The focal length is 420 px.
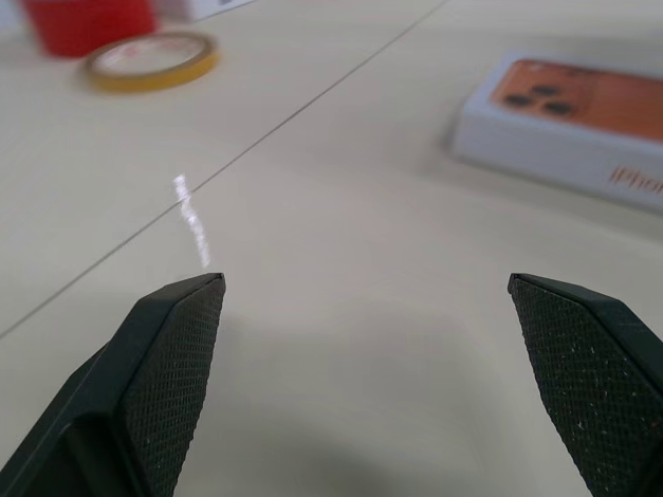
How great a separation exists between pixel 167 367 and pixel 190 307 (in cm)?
1.5

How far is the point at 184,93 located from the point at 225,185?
5.03 inches

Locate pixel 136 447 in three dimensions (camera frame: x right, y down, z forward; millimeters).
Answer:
(-28, 29, 59)

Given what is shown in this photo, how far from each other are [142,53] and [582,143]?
35.1 cm

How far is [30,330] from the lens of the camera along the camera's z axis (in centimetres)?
15.5

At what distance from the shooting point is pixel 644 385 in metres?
0.060

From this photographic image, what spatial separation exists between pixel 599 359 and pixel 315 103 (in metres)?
0.246

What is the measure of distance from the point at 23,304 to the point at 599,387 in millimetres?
194

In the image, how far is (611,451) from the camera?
66 millimetres

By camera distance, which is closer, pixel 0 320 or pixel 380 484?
pixel 380 484

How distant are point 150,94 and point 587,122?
28.2 centimetres

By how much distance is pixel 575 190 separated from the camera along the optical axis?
0.203 metres

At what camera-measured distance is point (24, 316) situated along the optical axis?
0.525 feet

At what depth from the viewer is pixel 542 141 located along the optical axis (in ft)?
0.684

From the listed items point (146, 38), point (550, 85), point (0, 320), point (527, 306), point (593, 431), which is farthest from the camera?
point (146, 38)

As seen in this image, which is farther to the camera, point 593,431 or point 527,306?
point 527,306

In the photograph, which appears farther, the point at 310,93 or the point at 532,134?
the point at 310,93

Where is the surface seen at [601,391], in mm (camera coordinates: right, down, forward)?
(45, 24, 69)

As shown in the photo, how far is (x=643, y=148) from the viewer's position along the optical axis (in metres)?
0.187

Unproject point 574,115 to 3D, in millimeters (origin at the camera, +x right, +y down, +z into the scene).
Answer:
(123, -67, 209)

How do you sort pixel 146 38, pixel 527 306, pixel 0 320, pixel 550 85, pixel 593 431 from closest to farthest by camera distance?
1. pixel 593 431
2. pixel 527 306
3. pixel 0 320
4. pixel 550 85
5. pixel 146 38

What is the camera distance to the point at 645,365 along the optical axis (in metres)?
0.061

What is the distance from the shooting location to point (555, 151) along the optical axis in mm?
208
